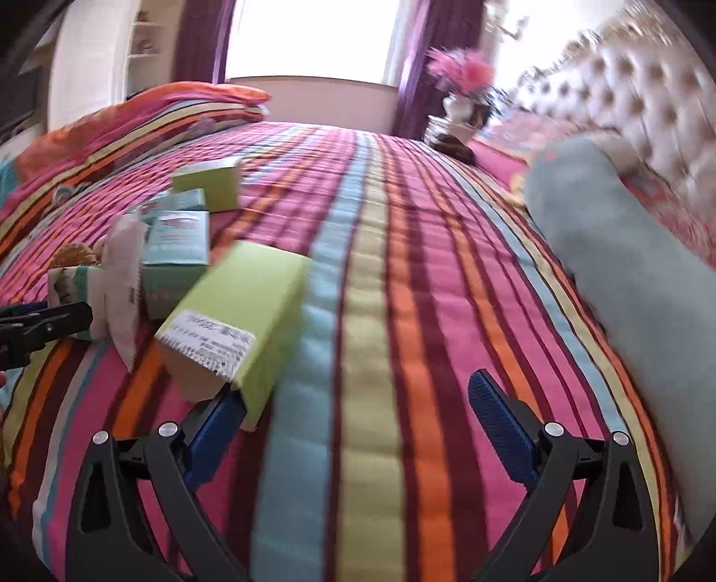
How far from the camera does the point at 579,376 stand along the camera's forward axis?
0.186 metres

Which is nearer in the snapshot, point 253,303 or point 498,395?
point 498,395

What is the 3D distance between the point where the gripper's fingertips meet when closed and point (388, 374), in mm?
51

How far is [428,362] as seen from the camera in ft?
0.610

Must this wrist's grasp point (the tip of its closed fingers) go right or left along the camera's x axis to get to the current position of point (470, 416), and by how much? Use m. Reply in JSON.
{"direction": "right", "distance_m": 0.070}

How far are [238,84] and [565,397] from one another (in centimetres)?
296.2

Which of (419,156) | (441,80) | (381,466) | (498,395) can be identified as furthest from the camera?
(441,80)

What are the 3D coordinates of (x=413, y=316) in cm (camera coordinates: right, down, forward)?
(4.5, 1.5, 22.2)

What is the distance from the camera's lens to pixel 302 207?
1.163ft

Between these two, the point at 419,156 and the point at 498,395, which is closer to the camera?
the point at 498,395

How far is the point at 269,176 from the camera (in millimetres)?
449

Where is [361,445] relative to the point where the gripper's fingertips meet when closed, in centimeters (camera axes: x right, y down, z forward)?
(0.0, 4.4, 0.6)

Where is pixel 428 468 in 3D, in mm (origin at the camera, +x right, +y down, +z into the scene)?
(38, 93, 126)

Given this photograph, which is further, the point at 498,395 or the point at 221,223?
the point at 221,223

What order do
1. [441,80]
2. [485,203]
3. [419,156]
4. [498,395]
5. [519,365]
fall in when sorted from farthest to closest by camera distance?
[441,80] → [419,156] → [485,203] → [519,365] → [498,395]

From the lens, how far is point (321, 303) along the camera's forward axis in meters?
0.217

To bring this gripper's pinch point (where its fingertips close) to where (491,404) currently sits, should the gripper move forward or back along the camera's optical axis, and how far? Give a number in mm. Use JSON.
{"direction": "back", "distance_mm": 42}

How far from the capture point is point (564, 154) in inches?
16.72

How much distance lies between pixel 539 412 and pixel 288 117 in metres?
2.715

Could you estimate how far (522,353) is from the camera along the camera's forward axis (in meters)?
0.203

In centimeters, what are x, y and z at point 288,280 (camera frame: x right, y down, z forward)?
(-3.9, -0.9, 14.7)

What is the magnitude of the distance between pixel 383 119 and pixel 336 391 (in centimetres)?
260.0

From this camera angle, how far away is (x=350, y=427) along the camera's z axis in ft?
0.467

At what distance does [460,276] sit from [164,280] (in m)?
0.272

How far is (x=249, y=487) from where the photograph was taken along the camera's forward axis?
10.5 centimetres

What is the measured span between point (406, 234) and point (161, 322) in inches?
11.14

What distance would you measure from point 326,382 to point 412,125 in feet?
8.035
